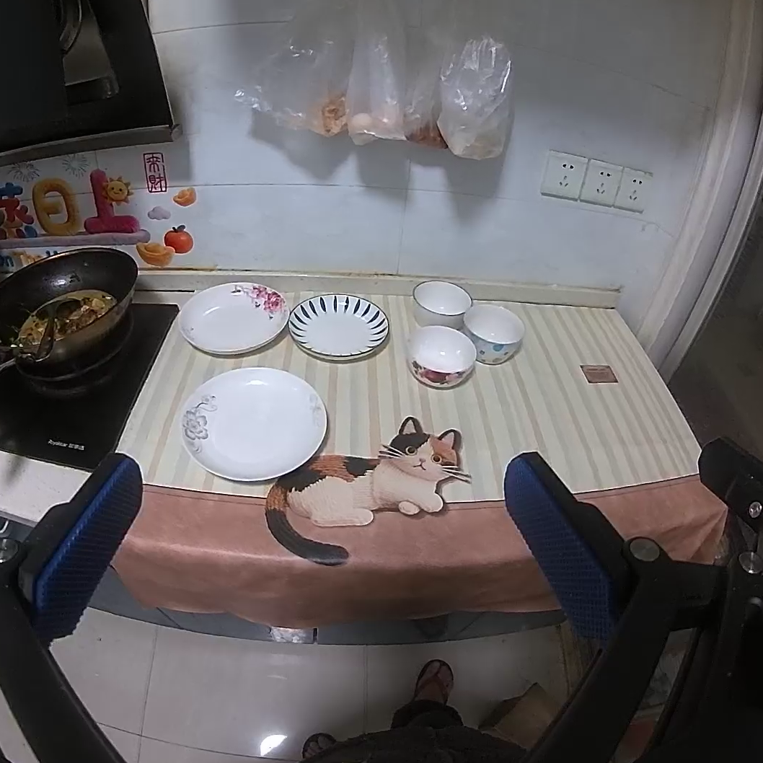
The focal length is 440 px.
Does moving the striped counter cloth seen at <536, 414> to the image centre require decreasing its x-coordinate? Yes.
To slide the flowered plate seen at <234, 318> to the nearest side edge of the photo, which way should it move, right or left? Left.
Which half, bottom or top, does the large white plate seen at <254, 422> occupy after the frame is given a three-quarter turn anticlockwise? Top.
